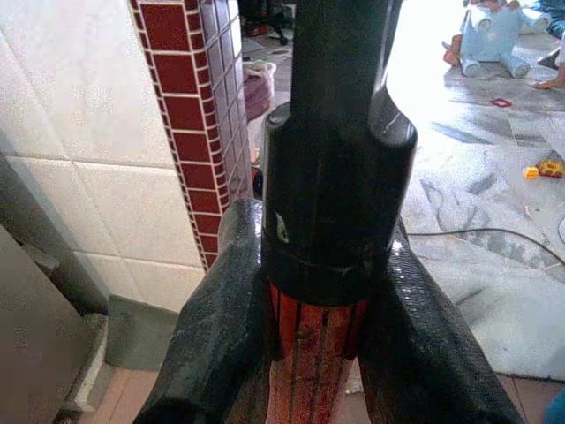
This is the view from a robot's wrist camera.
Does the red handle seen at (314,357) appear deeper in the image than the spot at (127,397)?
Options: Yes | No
No

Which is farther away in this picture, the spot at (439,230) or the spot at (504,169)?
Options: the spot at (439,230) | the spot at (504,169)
the spot at (504,169)

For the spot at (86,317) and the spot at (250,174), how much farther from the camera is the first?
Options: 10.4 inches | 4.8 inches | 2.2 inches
4.8 inches

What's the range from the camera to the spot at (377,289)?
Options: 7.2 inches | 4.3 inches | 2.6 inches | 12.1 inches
2.6 inches

